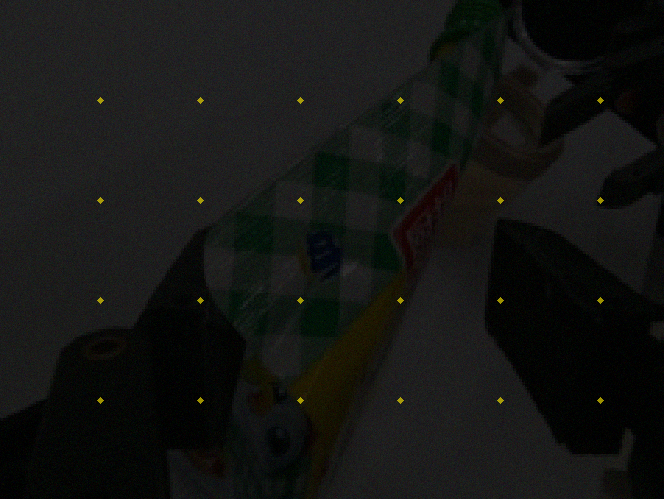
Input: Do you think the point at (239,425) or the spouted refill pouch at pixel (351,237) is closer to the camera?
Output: The spouted refill pouch at pixel (351,237).
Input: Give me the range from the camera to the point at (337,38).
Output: 17.6 in.
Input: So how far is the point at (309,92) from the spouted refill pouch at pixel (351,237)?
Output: 13.0 in.
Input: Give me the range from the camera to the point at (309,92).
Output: 15.4 in.
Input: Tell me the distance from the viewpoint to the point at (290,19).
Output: 17.2 in.
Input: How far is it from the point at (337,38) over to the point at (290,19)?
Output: 1.7 in.
